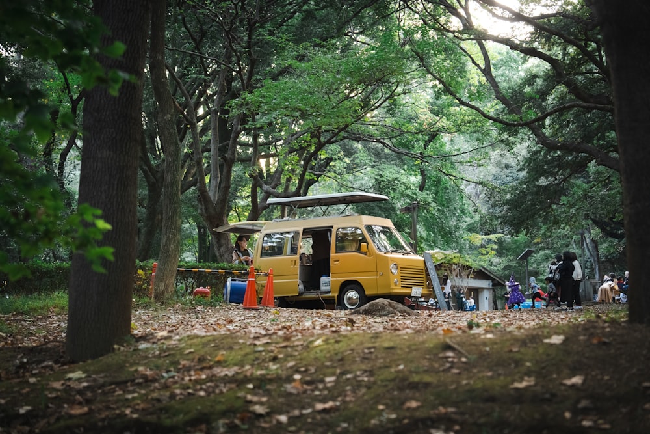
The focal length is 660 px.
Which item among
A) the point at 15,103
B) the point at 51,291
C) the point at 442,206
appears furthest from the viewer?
the point at 442,206

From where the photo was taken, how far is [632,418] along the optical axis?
4.75 meters

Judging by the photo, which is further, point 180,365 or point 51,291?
point 51,291

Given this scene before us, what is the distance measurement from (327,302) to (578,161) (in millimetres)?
11013

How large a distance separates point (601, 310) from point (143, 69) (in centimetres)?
1163

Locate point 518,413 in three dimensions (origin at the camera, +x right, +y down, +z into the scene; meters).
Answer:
(1.44, 1.47, 4.93)

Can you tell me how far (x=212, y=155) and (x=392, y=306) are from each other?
38.1 feet

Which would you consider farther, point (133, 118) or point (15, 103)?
point (133, 118)

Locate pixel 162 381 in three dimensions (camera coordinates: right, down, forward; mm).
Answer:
(-1583, 1605, 6441)

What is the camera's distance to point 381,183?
32.2m

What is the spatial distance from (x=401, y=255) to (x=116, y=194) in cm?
1044

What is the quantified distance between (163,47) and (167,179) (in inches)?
114

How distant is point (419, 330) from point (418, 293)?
9.70 meters

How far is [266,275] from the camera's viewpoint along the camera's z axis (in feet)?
61.5

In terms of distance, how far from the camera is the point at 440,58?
805 inches

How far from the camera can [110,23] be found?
8070 millimetres

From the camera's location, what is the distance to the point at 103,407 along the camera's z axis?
19.6 feet

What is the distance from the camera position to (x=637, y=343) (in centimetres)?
582

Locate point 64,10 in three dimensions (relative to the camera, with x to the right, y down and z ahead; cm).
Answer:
(-183, -145, 463)

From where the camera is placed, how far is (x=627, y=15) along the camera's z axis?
693cm

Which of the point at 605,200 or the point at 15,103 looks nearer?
the point at 15,103

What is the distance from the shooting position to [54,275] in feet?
59.7

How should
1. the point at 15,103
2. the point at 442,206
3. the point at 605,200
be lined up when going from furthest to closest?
the point at 442,206
the point at 605,200
the point at 15,103
